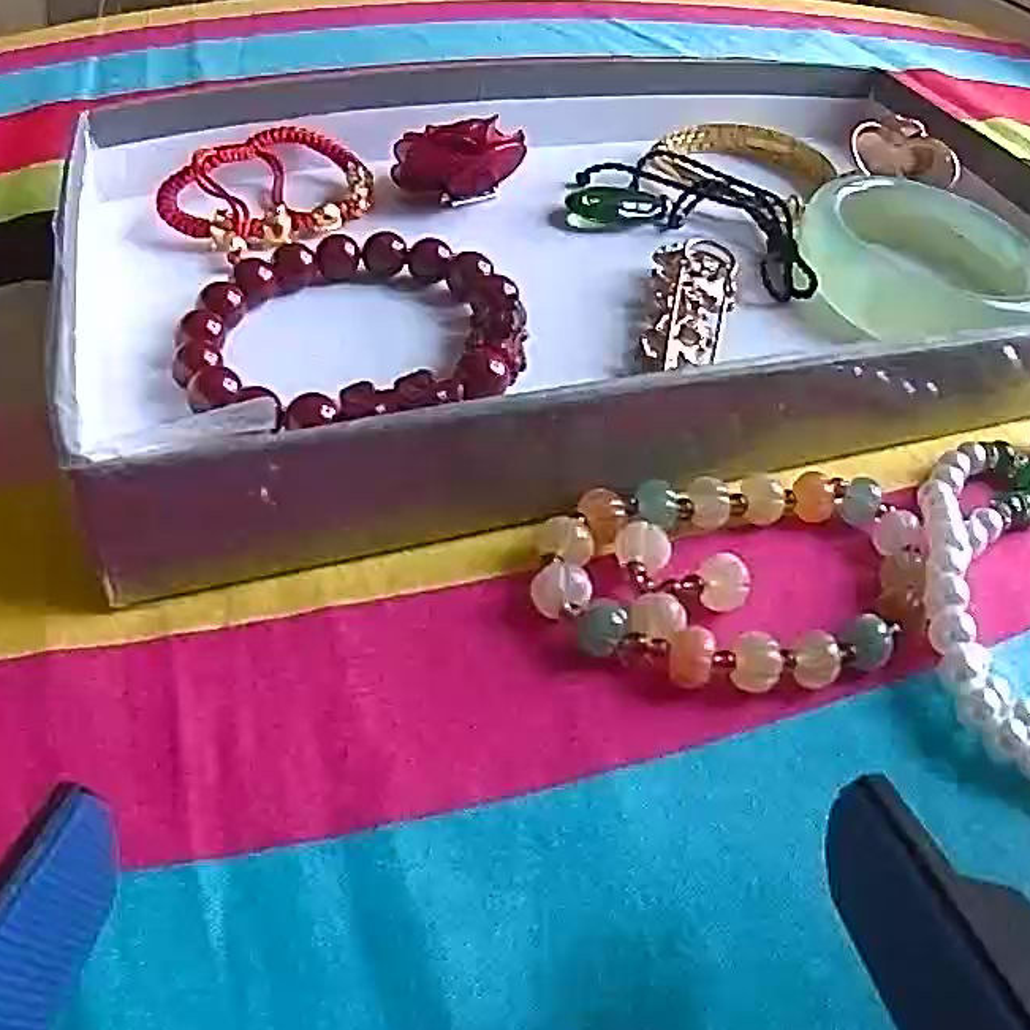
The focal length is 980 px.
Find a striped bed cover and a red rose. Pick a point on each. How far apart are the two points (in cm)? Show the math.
Striped bed cover: pixel (320, 1013), depth ≈ 11.7 cm
Red rose: pixel (462, 154), depth ≈ 25.7 cm
Offset across the image ≈ 17.0 cm
Depth offset = 25.7 − 11.7 = 14.0 cm
Straight-line distance = √(offset across the image² + depth offset²) = √(17.0² + 14.0²) = 22.0 cm
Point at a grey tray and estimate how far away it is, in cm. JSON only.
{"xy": [636, 443], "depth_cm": 17.5}
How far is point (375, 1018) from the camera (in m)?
0.117
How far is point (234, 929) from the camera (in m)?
0.125
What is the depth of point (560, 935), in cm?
12.7
